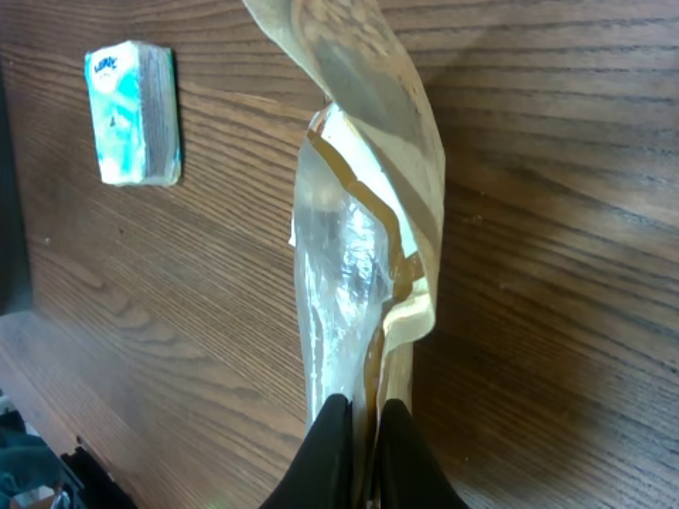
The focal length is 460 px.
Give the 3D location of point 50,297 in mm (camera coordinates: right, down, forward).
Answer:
(-273, 41, 458)

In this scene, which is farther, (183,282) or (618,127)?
(183,282)

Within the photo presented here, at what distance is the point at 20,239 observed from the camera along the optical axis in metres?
0.469

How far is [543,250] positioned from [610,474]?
0.082 m

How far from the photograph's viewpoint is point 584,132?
139 millimetres

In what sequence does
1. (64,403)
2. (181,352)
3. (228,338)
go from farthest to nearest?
1. (64,403)
2. (181,352)
3. (228,338)

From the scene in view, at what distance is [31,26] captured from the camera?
372mm

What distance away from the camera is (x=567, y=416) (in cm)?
15.9

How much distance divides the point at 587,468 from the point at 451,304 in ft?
0.250

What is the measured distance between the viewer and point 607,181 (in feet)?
0.451

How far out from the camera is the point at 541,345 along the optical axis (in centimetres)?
16.1

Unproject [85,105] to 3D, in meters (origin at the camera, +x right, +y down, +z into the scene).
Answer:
(-0.180, -0.107, 0.342)

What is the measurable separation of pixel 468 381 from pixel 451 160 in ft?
0.290

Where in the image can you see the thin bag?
(354, 242)

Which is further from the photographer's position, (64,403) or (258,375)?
(64,403)

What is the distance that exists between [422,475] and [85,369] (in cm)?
45.3

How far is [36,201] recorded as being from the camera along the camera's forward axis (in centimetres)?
43.5

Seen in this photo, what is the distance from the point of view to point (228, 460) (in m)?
0.311
